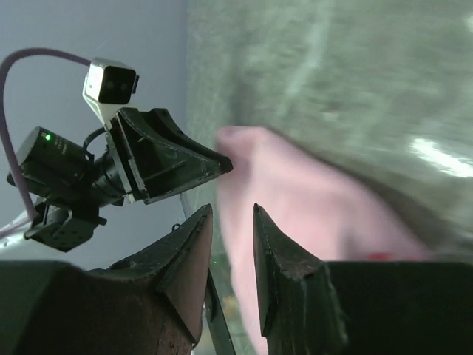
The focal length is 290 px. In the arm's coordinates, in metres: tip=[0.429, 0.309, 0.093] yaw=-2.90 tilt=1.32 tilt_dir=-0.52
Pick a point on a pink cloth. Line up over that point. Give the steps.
Pink cloth: pixel (321, 207)
Spot straight below the gripper: (332, 202)
Offset right in the image ≈ -0.008 m
Offset up in the image ≈ -0.005 m
Image right, in the arm's axes = (cos(yaw), sin(yaw)) = (cos(-2.90), sin(-2.90)) = (-0.971, -0.239)
Image up, in the arm's axes = (-sin(yaw), cos(yaw)) = (0.239, -0.971)
Move = offset right × image right + offset up × image up = -0.008 × (-0.971, -0.239) + (-0.005) × (0.239, -0.971) = (0.007, 0.007) m
Goal = tip + move = (0.429, 0.309) + (0.007, 0.007) = (0.436, 0.316) m
Distance to move = √(0.007² + 0.007²) = 0.010 m
Already lined up (within 0.02 m)? 0.010 < 0.02, so yes
